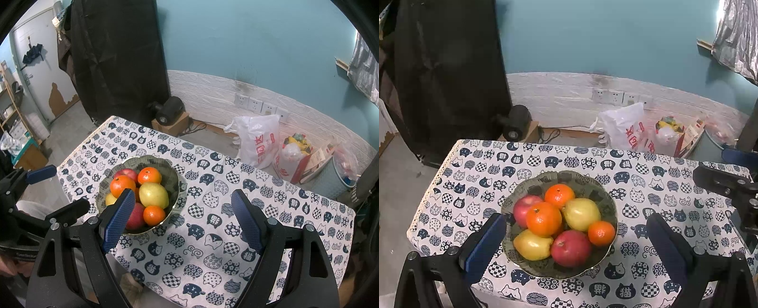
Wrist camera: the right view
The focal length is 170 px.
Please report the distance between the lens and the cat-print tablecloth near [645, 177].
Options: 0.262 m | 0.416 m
0.416 m
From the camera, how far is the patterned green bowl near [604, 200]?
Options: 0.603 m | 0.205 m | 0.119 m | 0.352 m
0.352 m
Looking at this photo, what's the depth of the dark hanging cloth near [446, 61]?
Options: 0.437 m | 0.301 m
0.437 m
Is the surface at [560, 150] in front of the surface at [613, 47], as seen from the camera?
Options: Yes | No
Yes
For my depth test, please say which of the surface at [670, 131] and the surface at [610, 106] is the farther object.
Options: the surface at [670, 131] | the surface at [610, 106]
the surface at [610, 106]
